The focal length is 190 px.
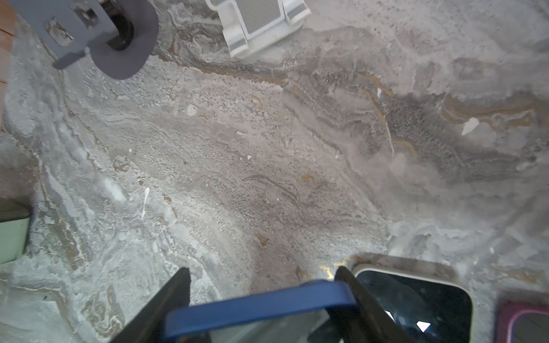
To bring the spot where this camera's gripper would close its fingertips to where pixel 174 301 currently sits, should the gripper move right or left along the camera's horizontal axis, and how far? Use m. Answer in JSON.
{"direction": "left", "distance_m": 0.031}

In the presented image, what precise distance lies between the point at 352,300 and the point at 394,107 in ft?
0.440

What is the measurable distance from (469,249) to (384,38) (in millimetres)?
153

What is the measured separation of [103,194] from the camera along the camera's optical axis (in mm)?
202

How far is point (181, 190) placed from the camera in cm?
18.2

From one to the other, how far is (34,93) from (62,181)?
0.368 feet

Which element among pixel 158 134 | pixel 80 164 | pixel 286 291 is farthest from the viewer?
pixel 80 164

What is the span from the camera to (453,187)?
13.4cm

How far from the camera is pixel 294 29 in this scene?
0.156m

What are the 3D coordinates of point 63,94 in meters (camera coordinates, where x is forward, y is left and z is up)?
(0.220, 0.226, 0.080)

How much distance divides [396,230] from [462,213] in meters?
0.043

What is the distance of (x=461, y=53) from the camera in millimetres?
135

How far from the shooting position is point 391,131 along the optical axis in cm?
14.3

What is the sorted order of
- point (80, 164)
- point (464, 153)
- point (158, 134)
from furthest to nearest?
point (80, 164) > point (158, 134) > point (464, 153)

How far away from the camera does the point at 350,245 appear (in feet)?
0.483

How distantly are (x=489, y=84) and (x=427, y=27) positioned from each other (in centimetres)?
5.6

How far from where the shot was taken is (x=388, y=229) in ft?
0.466

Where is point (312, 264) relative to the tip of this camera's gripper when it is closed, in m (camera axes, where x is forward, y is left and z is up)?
(0.059, -0.042, -0.021)

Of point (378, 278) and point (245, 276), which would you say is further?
point (245, 276)

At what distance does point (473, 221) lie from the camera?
5.15 inches

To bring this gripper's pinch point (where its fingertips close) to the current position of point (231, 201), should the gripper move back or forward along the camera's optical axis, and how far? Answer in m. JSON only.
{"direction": "forward", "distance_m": 0.076}

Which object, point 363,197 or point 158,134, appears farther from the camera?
point 158,134

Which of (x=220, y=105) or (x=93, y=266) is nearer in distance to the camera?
(x=220, y=105)

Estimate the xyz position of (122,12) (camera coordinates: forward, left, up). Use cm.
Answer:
(20.3, 14.6, 15.5)

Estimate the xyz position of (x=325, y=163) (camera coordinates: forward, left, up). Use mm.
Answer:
(153, -52, 3)

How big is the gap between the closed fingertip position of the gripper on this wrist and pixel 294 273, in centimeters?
7.4

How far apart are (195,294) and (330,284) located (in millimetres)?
56
